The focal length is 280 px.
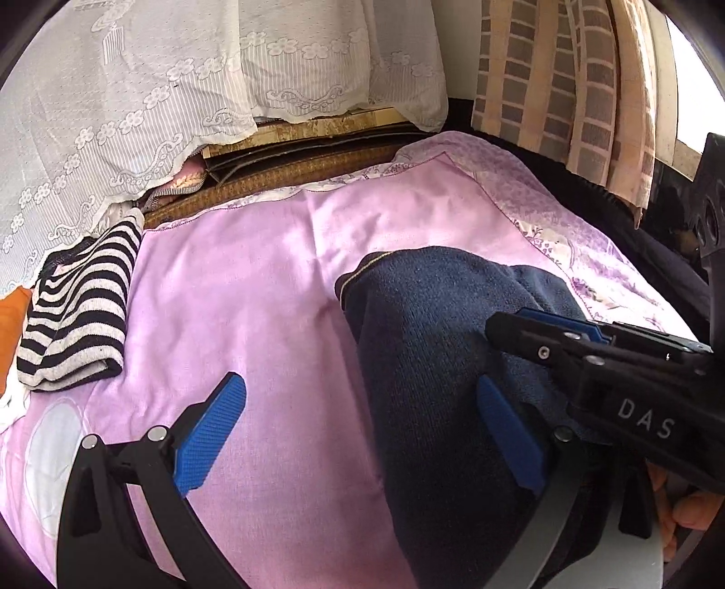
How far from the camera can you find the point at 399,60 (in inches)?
17.63

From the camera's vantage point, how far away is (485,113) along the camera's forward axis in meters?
0.398

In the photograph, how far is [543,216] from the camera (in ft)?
1.008

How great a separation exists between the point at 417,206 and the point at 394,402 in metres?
0.262

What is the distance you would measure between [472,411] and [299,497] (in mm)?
109

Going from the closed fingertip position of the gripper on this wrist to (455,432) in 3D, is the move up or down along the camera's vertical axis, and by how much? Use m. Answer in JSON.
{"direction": "down", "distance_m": 0.023}

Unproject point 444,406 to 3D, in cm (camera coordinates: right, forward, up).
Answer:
(3.8, 11.5, -4.9)

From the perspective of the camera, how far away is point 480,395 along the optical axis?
0.345 feet

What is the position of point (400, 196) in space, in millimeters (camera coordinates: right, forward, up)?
(53, 338, 130)

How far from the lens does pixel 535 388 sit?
0.114 meters

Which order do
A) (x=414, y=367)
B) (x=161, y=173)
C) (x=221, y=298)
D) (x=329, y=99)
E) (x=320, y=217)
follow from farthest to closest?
(x=329, y=99) > (x=161, y=173) > (x=320, y=217) > (x=221, y=298) > (x=414, y=367)

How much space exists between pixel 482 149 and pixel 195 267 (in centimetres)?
48.1

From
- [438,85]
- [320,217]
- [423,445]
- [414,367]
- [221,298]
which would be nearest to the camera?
[423,445]

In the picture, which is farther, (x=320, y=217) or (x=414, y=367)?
(x=320, y=217)

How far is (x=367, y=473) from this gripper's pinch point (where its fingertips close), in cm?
6.9

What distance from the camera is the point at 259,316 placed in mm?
234

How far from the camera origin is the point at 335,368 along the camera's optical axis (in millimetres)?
194

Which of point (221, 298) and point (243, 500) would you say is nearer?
point (243, 500)

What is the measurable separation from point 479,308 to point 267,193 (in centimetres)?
35.4

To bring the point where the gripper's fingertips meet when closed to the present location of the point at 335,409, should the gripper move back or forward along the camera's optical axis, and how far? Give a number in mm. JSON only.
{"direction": "forward", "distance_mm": 40}

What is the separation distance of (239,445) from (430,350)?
0.134 meters

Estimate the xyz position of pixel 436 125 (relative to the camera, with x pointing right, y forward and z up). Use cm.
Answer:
(17.2, 52.5, 39.0)

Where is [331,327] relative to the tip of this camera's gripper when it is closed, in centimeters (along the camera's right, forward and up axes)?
(-2.2, 8.9, 1.1)

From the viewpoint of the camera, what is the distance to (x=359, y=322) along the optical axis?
0.196 m

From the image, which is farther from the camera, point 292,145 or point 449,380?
point 292,145

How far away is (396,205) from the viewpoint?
1.072 ft

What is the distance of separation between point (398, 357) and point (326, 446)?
0.074 meters
